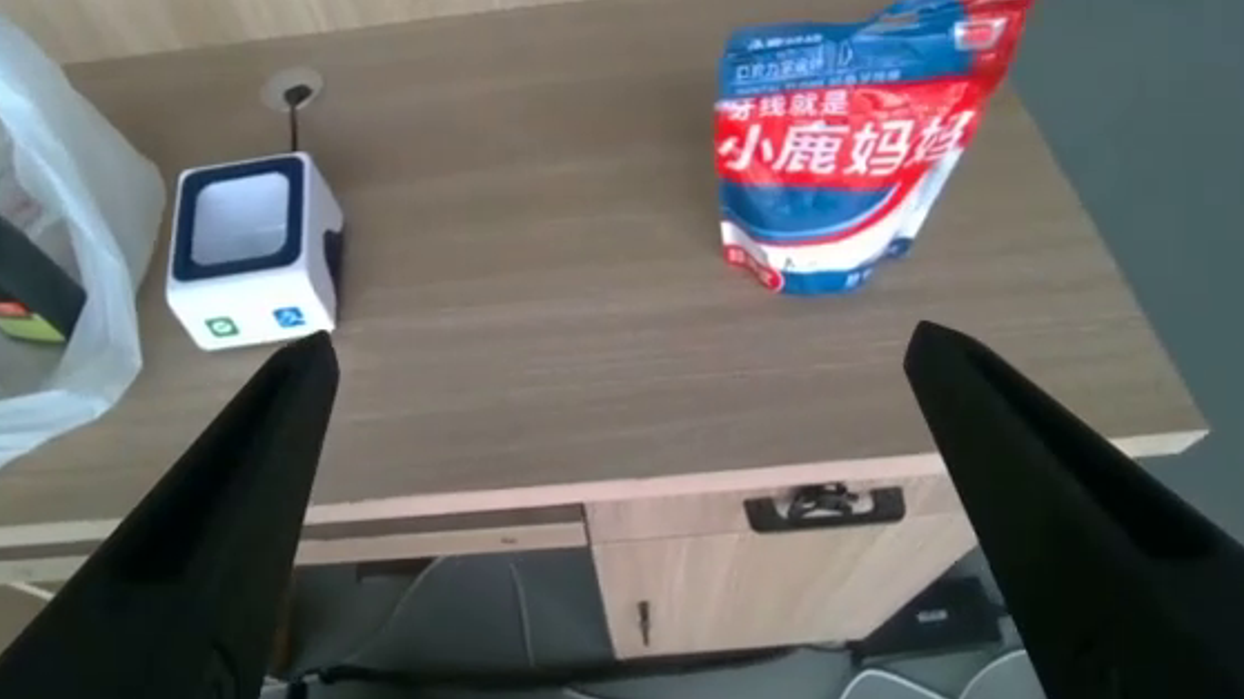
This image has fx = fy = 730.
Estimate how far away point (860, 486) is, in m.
0.467
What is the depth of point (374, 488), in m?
0.434
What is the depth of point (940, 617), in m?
1.025
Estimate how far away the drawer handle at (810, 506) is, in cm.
47.7
